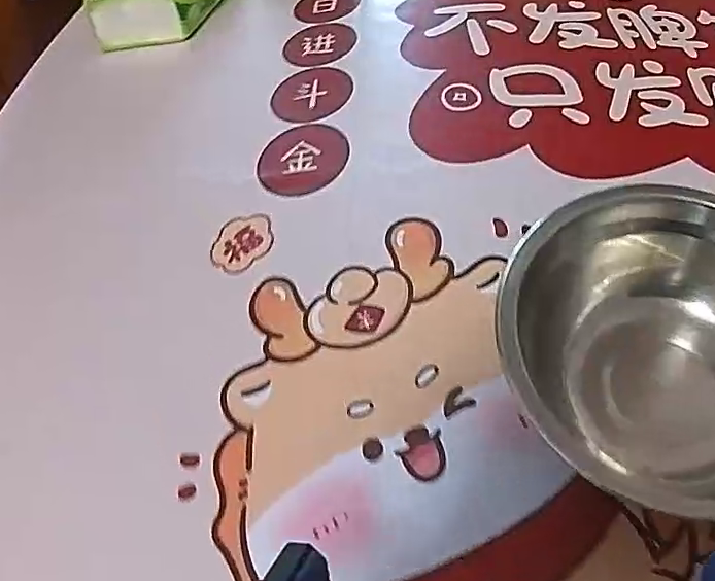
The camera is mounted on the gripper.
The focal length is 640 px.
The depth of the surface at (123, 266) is 0.348 meters.
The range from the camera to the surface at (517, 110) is 0.377 meters.
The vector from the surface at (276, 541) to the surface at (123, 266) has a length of 0.188 meters.
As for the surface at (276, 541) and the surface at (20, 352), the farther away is the surface at (20, 352).
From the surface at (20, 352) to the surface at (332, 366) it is 0.189 meters.
